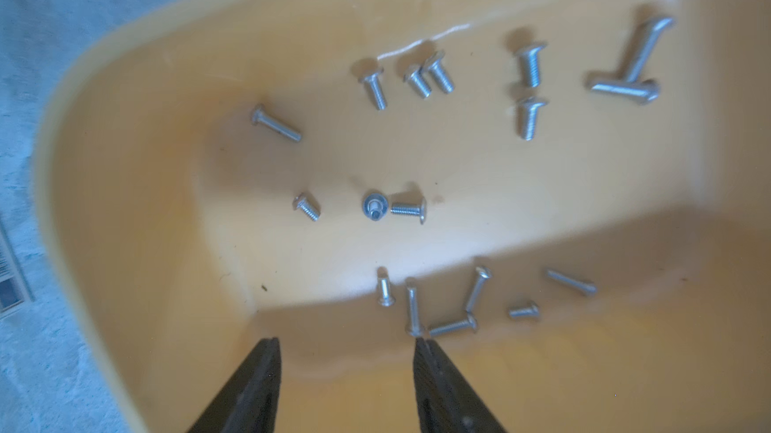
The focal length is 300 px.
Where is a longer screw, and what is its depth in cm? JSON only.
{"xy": [482, 274], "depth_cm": 13.8}
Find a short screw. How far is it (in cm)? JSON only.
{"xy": [530, 103], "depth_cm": 12.3}
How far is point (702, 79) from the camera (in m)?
0.118
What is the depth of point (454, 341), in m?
0.148
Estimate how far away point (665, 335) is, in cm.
12.3
